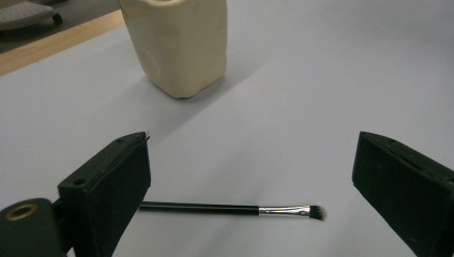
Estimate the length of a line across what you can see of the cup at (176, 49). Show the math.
Physical size ≈ 9.4 cm
Edge pixels: (135, 49), (226, 49)
Size in the image = 226 - 135 = 91 px
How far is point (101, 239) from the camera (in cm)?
6.3
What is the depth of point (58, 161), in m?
0.215
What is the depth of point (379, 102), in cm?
25.8
